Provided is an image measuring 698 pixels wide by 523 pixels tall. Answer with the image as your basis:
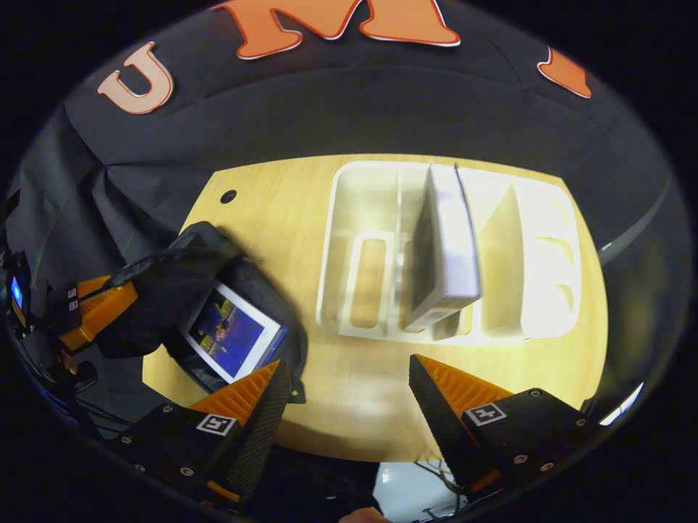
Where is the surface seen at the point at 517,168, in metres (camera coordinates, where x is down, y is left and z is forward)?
(-0.295, -0.469, 0.471)

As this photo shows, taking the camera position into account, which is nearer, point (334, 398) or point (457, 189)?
point (457, 189)

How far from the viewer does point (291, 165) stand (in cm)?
60.6

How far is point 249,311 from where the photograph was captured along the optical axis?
37.4 cm

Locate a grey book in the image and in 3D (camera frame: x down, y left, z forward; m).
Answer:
(446, 247), at (-0.013, -0.078, 0.177)

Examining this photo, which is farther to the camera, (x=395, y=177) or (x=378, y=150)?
(x=378, y=150)

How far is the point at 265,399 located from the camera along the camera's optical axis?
9.0 centimetres

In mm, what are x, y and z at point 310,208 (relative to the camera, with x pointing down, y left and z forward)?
(-138, 88, 519)

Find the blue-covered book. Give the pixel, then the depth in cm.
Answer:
[231, 330], 36.9 cm

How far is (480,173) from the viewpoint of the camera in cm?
26.4

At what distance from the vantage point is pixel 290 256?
1.551 feet

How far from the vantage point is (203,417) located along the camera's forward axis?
59 mm

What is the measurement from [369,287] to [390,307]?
55 mm

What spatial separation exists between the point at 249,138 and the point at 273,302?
47.0cm

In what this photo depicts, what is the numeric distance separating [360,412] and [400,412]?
0.07 m

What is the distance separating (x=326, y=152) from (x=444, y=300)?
0.55 meters

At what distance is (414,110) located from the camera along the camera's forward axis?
14.36 inches

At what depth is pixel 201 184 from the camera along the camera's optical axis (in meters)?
0.73

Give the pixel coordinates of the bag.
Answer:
(162,280)

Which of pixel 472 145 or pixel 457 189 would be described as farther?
pixel 472 145

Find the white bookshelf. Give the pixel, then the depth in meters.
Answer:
(351, 211), 0.379 meters
